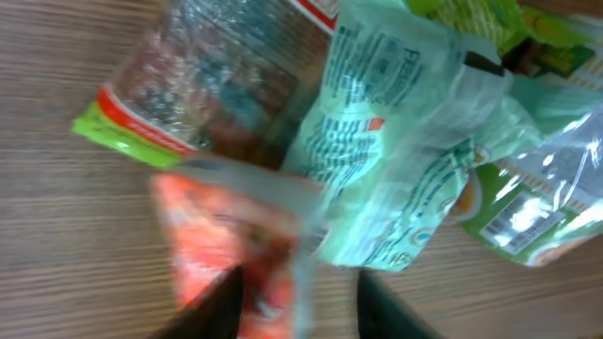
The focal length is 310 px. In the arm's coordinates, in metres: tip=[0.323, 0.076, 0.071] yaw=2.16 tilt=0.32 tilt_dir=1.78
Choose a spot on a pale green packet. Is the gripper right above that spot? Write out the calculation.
Pale green packet: pixel (407, 154)
Going straight down, the gripper lands at: (254, 157)
Offset right in the picture ≈ 0.043 m
Offset up in the picture ≈ 0.030 m
Picture right, in the arm's axes = (cos(yaw), sin(yaw)) = (cos(2.16), sin(2.16)) = (-0.556, 0.831)
Picture up, in the arm's axes = (-sin(yaw), cos(yaw)) = (-0.831, -0.556)
Move = offset right × picture right + offset up × picture up = 0.043 × (-0.556, 0.831) + 0.030 × (-0.831, -0.556) = (-0.049, 0.019) m
Goal = tip + move = (0.323, 0.076) + (-0.049, 0.019) = (0.274, 0.095) m
Length of the move = √((-0.049)² + 0.019²) = 0.053 m
Lined up (within 0.02 m)? 0.053 ≥ 0.02, so no
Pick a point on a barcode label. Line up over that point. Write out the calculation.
Barcode label: pixel (529, 217)
Going straight down, the gripper lands at: (254, 157)
Offset right in the picture ≈ 0.123 m
Offset up in the picture ≈ -0.017 m
Picture right, in the arm's axes = (cos(yaw), sin(yaw)) = (cos(2.16), sin(2.16)) = (-0.556, 0.831)
Picture up, in the arm's axes = (-sin(yaw), cos(yaw)) = (-0.831, -0.556)
Move = offset right × picture right + offset up × picture up = 0.123 × (-0.556, 0.831) + (-0.017) × (-0.831, -0.556) = (-0.054, 0.112) m
Goal = tip + move = (0.323, 0.076) + (-0.054, 0.112) = (0.269, 0.188) m
Length of the move = √((-0.054)² + 0.112²) = 0.124 m
Already lined up (within 0.02 m)? 0.124 ≥ 0.02, so no
